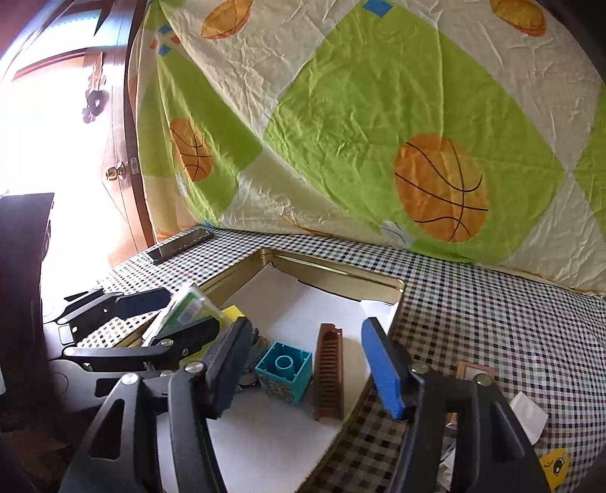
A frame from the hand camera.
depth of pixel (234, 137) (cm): 40.5
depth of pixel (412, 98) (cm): 24.2
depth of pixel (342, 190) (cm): 36.9
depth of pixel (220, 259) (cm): 40.6
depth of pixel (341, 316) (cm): 25.7
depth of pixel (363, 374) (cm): 18.6
